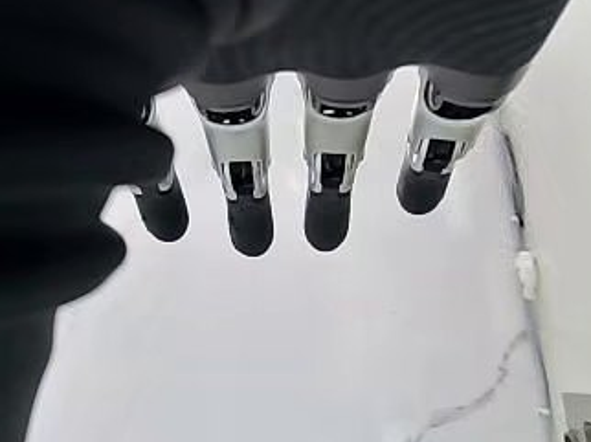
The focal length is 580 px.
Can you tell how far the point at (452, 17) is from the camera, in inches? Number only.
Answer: 3.5
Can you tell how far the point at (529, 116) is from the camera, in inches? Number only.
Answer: 24.1
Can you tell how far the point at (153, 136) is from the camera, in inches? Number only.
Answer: 2.8
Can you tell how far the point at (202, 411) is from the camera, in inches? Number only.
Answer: 28.8
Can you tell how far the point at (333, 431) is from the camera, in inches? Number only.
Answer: 27.1
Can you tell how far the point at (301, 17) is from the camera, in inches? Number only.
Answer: 3.3
